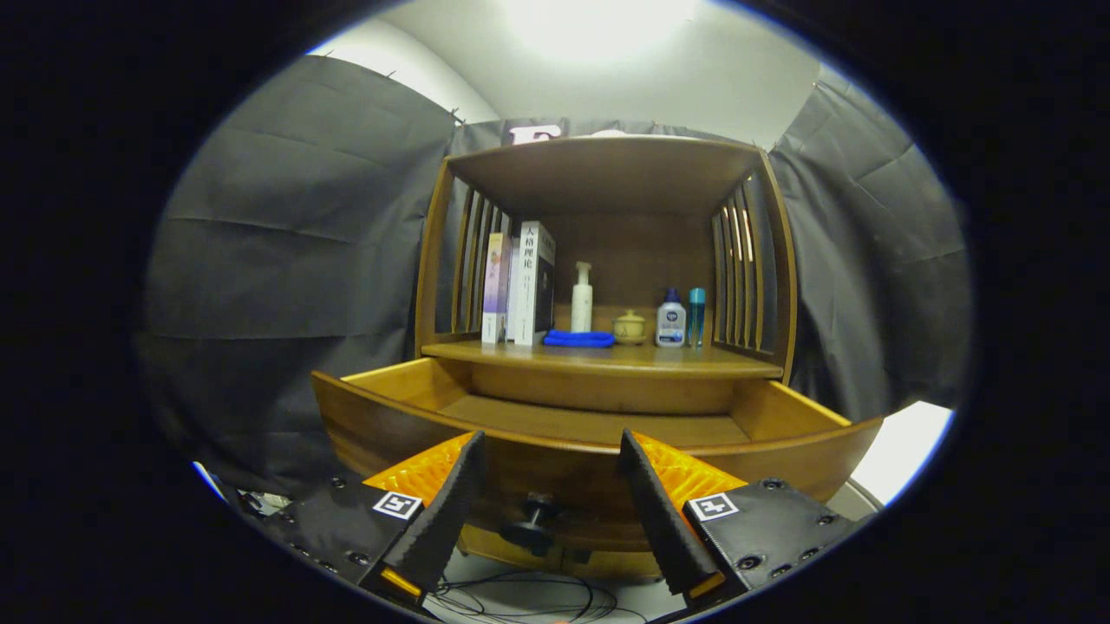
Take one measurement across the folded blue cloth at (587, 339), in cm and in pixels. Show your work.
True size ≈ 13.4 cm
Edge pixels: (544, 338), (614, 340)
Size in pixels = √((614 − 544)² + (340 − 338)²) = 70 px
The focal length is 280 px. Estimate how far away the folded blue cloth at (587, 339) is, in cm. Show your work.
Depth = focal length × true size / size in pixels = 280 × 13.4 / 70 = 53.6 cm
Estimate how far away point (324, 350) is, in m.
0.680
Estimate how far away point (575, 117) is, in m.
1.236
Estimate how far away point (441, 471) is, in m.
0.094
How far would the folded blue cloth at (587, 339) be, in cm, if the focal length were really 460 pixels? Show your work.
Depth = focal length × true size / size in pixels = 460 × 13.4 / 70 = 88.1 cm
